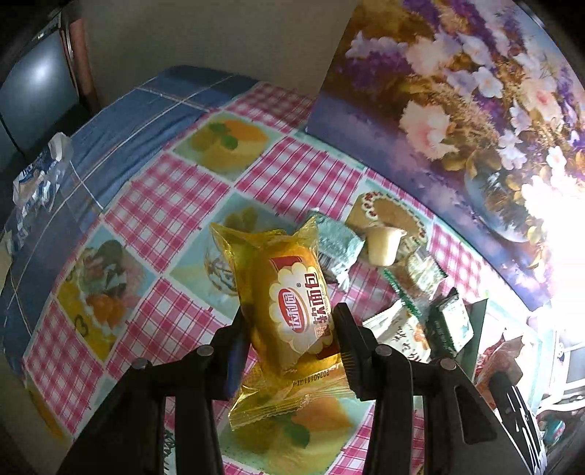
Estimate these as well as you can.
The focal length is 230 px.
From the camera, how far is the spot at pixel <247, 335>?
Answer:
10.0 cm
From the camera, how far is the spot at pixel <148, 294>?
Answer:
18.3 cm
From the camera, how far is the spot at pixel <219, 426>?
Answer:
14.7 cm
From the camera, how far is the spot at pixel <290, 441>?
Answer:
15.0 cm
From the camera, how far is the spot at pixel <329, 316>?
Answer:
10.1 cm
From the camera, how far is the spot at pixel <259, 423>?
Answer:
15.4 cm
